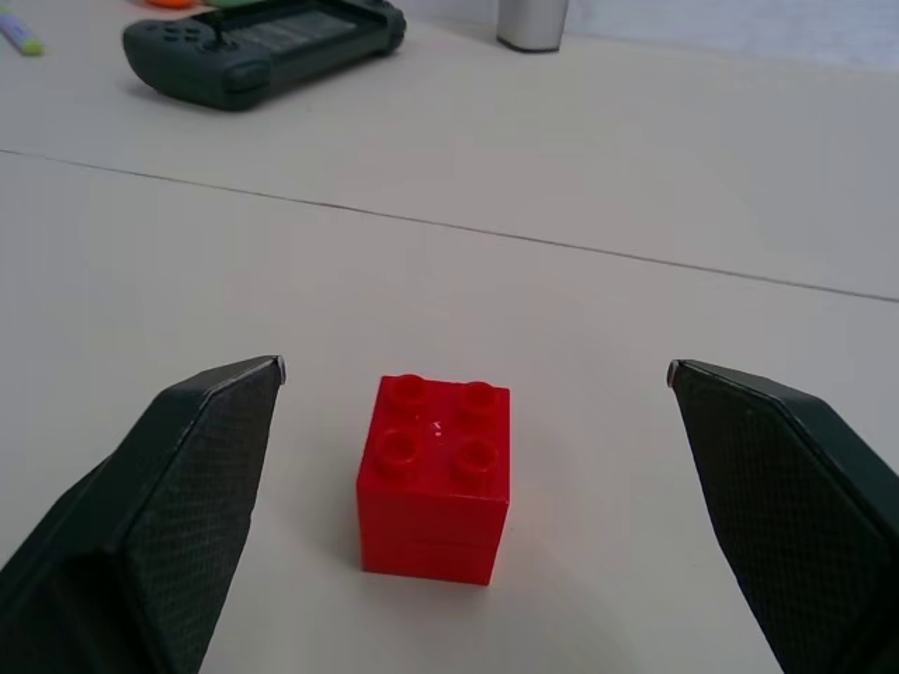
### Measure the red cube for me, longest side. [mm] Answer in JSON.
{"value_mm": 45}

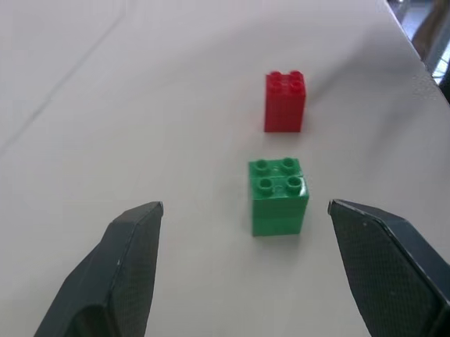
### Measure the green cube at (278, 195) for me, longest side. [mm] Answer in JSON.
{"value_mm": 47}

